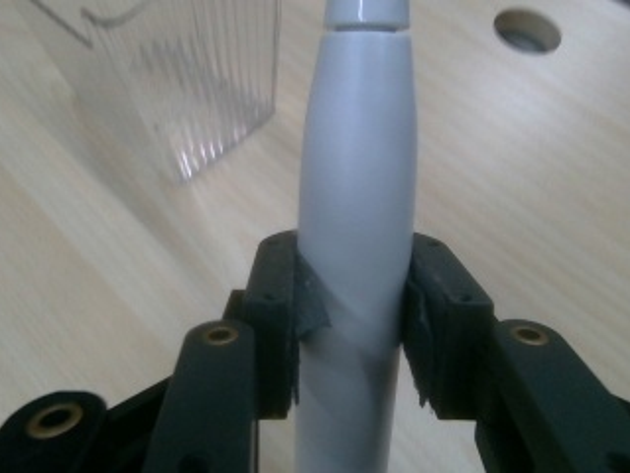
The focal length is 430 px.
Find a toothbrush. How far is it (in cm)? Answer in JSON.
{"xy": [359, 186], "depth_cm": 8.1}
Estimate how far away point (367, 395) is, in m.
0.092
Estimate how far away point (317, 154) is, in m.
0.083
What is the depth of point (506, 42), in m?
0.316
